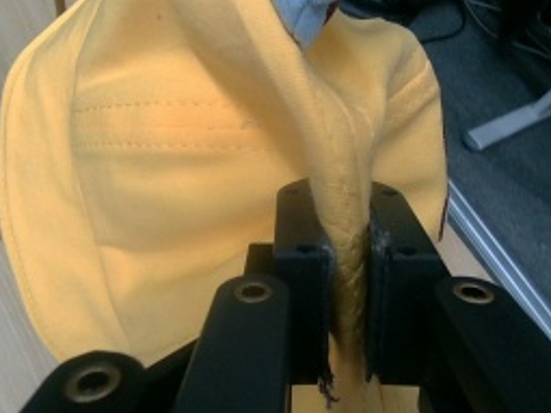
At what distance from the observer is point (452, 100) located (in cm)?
154.8

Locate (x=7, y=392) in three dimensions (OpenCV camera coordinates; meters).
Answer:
(-0.195, 0.135, 0.347)

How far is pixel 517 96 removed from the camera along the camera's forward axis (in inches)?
64.91

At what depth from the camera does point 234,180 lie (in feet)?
0.46

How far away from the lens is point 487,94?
1.61 m

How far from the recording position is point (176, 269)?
0.500ft

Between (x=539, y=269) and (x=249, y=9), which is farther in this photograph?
(x=539, y=269)

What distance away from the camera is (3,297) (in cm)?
37.5

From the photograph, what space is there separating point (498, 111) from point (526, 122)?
9.7 centimetres

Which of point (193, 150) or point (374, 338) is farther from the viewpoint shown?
point (193, 150)

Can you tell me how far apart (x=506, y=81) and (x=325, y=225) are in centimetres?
184.7

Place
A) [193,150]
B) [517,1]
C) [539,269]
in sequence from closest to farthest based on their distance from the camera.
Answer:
[193,150]
[539,269]
[517,1]

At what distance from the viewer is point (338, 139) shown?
8.9cm

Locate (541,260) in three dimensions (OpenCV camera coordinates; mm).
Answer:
(769, 156, 1332)

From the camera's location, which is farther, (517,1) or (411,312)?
(517,1)

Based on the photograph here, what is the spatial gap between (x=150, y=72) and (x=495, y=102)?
1.69 metres

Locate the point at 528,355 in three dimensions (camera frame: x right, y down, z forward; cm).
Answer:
(3.1, 1.8, 5.7)

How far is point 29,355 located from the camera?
36.2 cm

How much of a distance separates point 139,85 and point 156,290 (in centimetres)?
6.6

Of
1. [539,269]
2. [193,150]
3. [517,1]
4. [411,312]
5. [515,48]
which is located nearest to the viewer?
[411,312]

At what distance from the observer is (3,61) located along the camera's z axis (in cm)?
47.4

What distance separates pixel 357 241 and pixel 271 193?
0.05m

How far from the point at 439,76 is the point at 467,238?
2.006 feet
